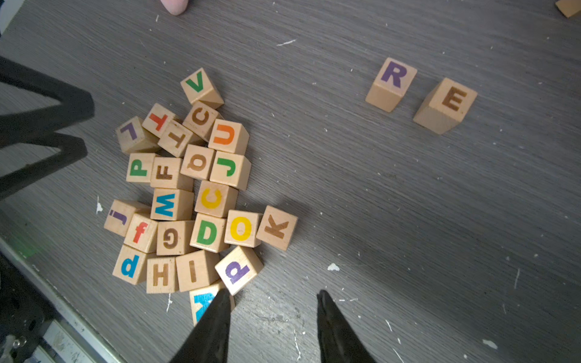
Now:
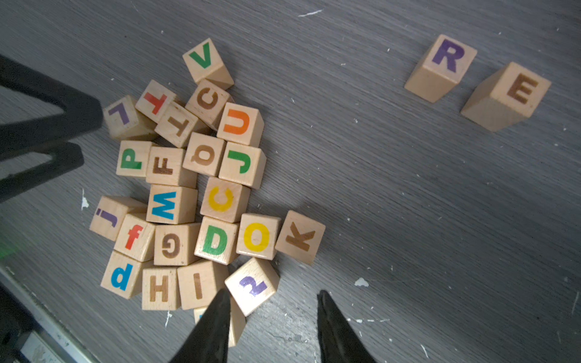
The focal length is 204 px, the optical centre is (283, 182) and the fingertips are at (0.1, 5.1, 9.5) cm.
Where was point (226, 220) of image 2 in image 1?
[216, 215]
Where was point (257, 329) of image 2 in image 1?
[244, 311]
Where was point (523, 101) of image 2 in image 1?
[455, 109]
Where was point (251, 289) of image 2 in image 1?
[236, 273]
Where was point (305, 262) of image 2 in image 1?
[283, 249]
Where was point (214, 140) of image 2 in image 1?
[206, 150]
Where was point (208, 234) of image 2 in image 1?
[201, 227]
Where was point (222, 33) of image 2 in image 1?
[214, 62]
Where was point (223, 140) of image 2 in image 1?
[213, 150]
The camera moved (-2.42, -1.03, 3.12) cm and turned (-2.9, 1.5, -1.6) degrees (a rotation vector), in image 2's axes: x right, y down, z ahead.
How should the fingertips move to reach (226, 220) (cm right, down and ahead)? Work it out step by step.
Same point in image 1: (216, 215)
Lens distortion: small
With the camera's turn undone = (216, 215) rotated by (2.9, -1.5, 1.6) degrees = (210, 203)
Disparity in y = 203 - 220 = -17 px
Pixels from centre = 203 - 182 = 21 px
Depth = (focal length * move down - pixels from centre * move ahead) / disparity = (204 * (-1.03) - 21 * 3.12) / (-17) = (-210.12 - 65.52) / (-17) = -275.64 / (-17) = 16.2 cm
Right of the camera: about -4.5 cm
Down from the camera: about 2.8 cm
From the fingertips = (right, down, depth) - fingertips = (-4.5, 2.8, 16.2) - (0.1, 5.1, 9.5) = (-4.6, -2.3, 6.7) cm
Is that point where the fingertips would close? no
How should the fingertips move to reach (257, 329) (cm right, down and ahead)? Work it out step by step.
Same point in image 1: (244, 311)
Lens distortion: small
With the camera's turn undone = (244, 311) rotated by (2.9, -1.5, 1.6) degrees = (236, 296)
Disparity in y = 296 - 329 = -33 px
Pixels from centre = 296 - 182 = 114 px
Depth = (focal length * move down - pixels from centre * move ahead) / disparity = (204 * (-1.03) - 114 * 3.12) / (-33) = (-210.12 - 355.68) / (-33) = -565.8 / (-33) = 17.1 cm
Right of the camera: about -2.2 cm
Down from the camera: about 11.5 cm
From the fingertips = (right, down, depth) - fingertips = (-2.2, 11.5, 17.1) - (0.1, 5.1, 9.5) = (-2.3, 6.4, 7.6) cm
Is that point where the fingertips would close? no
